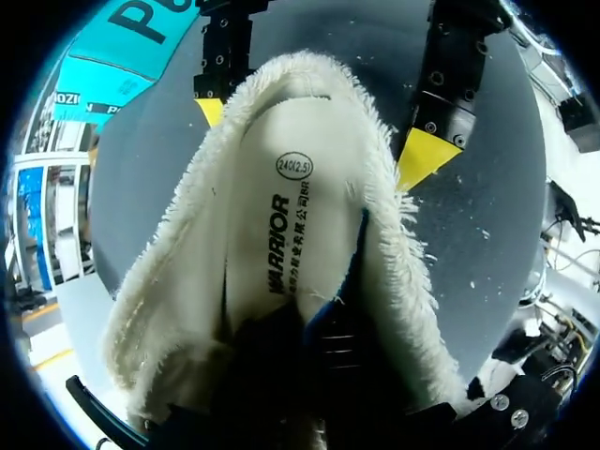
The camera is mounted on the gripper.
Depth-wise, of the insole @ <292, 216> and the spot at <141, 208>, the nearer is the insole @ <292, 216>.
Judging by eye, the spot at <271, 143> is 8 centimeters from the camera.
The direct distance between the insole @ <292, 216> and the spot at <141, 208> works out to 16 centimeters.
A straight line from the spot at <271, 143> to the spot at <235, 167> would be 2 centimeters long.
The spot at <279, 181> sits 8 centimeters from the camera.
From where the picture was taken, the spot at <316, 221> is about 8 centimeters away.
The distance from the camera to the spot at <235, 167> is 8 centimeters.
